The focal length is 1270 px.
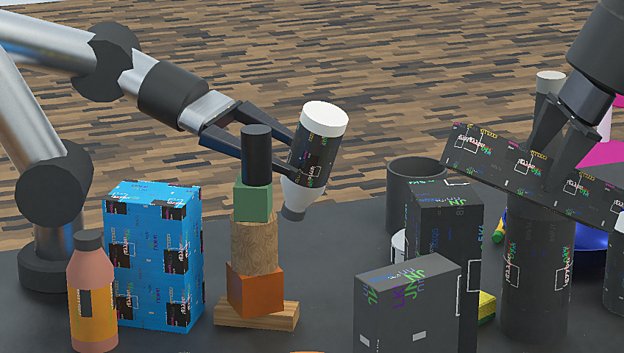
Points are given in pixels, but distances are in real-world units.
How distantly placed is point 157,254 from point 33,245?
0.798 feet

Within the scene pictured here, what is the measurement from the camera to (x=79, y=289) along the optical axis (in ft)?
4.476

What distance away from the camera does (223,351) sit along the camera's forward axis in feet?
4.582

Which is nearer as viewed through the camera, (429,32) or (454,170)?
(454,170)

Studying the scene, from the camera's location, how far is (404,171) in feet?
5.612

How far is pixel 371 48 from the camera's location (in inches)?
200.31

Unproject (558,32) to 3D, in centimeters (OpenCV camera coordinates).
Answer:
(103.0, -60.0, 530.2)

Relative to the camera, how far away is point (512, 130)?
4173mm

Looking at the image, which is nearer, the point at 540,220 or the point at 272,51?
the point at 540,220

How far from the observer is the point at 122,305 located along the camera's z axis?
1.441 metres

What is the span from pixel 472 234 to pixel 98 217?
236.0 centimetres

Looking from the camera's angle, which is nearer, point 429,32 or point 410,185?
point 410,185

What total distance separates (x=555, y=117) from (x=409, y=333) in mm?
258

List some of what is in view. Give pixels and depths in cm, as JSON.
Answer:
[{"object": "cube", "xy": [254, 293], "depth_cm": 141.7}, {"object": "bottle", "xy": [537, 254], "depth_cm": 137.1}]

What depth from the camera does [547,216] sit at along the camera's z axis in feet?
4.440

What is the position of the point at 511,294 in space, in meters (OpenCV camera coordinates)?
(0.220, 0.131, 1.406)

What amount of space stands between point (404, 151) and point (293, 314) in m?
2.584

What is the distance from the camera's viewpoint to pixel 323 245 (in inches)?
65.20
